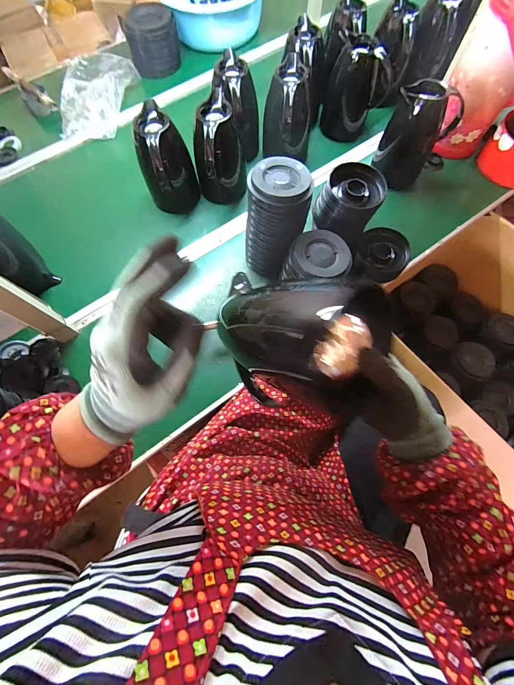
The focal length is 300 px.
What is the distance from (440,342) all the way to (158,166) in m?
0.948

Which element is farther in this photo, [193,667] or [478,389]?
[478,389]

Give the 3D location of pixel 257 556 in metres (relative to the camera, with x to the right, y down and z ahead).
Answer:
(0.001, 0.169, 0.234)

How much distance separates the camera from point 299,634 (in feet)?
0.651

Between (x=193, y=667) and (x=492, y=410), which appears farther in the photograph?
(x=492, y=410)

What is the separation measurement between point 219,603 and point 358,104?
3.503 feet

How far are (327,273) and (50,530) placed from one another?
528mm

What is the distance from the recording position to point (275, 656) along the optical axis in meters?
0.184

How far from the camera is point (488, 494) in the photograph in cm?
29.5

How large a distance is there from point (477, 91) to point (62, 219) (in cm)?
121.7

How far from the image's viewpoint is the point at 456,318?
995 millimetres

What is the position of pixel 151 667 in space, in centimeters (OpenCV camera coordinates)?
(-5.6, 17.2, 15.7)

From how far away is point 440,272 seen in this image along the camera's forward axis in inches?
38.36

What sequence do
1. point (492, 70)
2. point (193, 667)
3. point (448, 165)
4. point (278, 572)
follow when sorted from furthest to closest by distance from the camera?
point (448, 165) → point (492, 70) → point (278, 572) → point (193, 667)

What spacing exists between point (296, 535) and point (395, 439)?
0.157 metres

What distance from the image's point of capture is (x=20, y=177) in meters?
0.861

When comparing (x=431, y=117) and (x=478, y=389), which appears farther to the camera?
(x=478, y=389)

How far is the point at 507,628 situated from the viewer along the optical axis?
0.270 metres

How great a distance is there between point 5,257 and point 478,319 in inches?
51.23

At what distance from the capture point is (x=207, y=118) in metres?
0.647

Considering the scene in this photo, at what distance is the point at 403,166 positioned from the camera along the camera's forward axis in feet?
2.551

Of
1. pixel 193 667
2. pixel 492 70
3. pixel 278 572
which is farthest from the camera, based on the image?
pixel 492 70

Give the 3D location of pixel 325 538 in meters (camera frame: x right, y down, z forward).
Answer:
(0.064, 0.184, 0.277)
